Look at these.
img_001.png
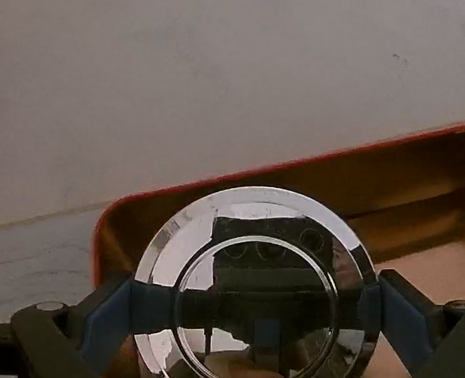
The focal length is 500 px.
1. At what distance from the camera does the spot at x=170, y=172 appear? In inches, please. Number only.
10.4
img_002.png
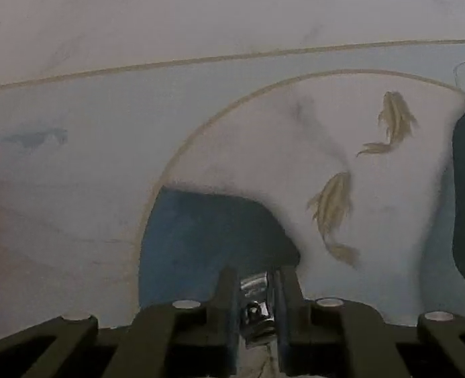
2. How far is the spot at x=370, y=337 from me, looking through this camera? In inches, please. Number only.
3.5
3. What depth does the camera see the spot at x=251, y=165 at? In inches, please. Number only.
9.7
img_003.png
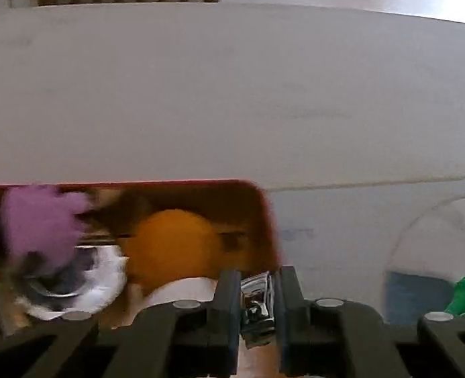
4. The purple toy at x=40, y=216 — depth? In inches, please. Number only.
10.0
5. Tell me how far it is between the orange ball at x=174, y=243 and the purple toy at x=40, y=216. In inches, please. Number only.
2.9
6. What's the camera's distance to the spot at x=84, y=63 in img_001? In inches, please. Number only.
12.8
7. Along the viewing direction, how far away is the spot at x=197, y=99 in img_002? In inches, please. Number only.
10.5
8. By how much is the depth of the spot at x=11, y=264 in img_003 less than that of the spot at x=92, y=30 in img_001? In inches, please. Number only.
3.8
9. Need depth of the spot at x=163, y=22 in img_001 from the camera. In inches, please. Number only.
13.4
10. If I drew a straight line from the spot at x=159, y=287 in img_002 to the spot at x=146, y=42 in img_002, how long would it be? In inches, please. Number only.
6.0
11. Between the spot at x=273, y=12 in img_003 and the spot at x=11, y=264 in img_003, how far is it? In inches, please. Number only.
17.7
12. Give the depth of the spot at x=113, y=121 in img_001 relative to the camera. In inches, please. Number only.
11.5
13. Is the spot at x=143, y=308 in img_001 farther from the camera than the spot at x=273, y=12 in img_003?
No.
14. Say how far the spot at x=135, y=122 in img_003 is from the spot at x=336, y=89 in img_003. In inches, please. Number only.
7.9
